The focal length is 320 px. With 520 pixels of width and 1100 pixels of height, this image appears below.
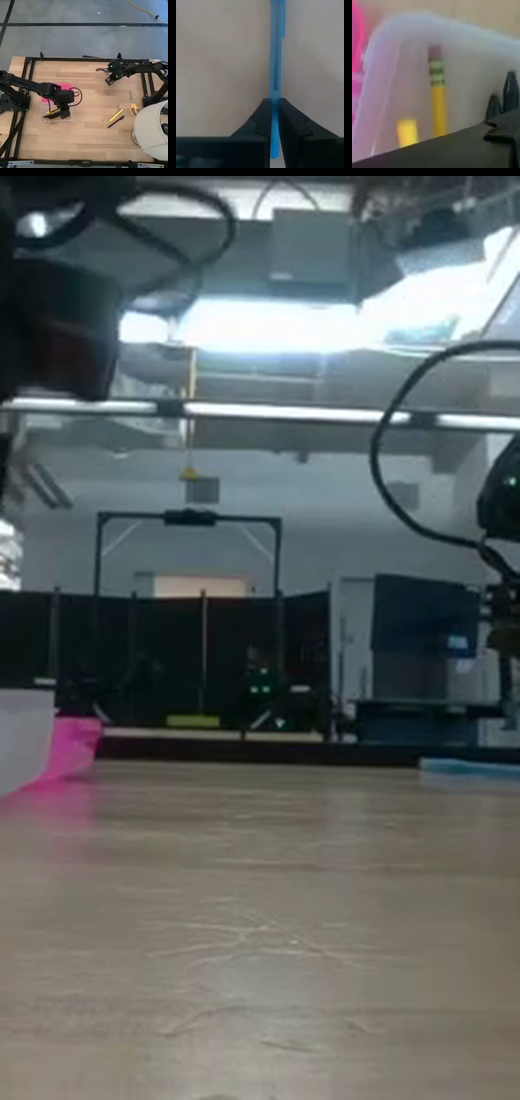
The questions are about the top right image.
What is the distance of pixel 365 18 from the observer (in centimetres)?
18.4

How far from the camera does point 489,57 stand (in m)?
0.187

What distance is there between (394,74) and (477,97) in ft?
0.155

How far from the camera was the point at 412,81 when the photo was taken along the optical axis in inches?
7.42

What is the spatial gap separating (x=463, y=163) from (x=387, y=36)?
0.139 meters

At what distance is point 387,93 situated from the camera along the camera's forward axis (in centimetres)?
18.9

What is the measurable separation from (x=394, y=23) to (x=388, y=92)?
3.7 centimetres

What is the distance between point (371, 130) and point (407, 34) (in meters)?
0.055

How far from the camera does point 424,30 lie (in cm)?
18.5

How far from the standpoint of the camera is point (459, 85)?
0.620ft

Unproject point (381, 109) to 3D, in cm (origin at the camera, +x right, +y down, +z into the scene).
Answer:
(-2.8, 1.3, 19.0)

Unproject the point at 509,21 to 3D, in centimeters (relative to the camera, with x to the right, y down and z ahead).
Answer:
(4.2, -3.6, 18.4)

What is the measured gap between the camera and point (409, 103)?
0.190m

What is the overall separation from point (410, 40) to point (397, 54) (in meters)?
0.010

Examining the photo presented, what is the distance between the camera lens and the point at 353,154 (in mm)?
193

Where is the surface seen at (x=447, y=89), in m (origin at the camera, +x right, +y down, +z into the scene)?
(0.007, 0.003, 0.189)

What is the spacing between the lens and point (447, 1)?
18.3 centimetres
